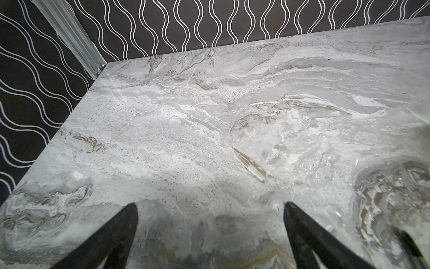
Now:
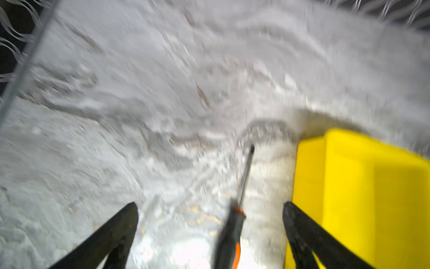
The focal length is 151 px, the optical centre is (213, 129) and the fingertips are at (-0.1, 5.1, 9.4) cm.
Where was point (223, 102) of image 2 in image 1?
[284, 161]
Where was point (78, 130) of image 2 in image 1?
out of view
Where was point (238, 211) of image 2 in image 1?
out of view
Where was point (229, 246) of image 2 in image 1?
out of view
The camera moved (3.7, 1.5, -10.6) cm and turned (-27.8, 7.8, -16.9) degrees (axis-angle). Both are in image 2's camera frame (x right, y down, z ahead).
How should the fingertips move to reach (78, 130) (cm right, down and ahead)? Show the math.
Match in image 1: out of view, so can't triangulate
Depth by eye ≈ 23.8 cm
Right of the camera = (x − centre x) × depth / focal length = (78 − 213) × 23.8 / 151 = -21.3 cm
Down from the camera = (y − centre y) × depth / focal length = (130 − 129) × 23.8 / 151 = 0.2 cm
From the fingertips = (right, down, depth) − fingertips = (-21.3, 0.2, 23.8) − (-0.1, 5.1, 9.4) = (-21.2, -4.9, 14.4) cm
Between the fingers? no
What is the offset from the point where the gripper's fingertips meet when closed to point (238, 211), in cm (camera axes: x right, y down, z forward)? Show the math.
Match in image 1: out of view, so can't triangulate
Depth by eye ≈ 23.7 cm
Right of the camera ≈ 4.1 cm
Down from the camera ≈ 12.1 cm
From the fingertips = (right, down, depth) − fingertips = (4.1, 12.1, 23.7) − (-0.1, 5.1, 9.4) = (4.2, 7.0, 14.3) cm
Between the fingers? no
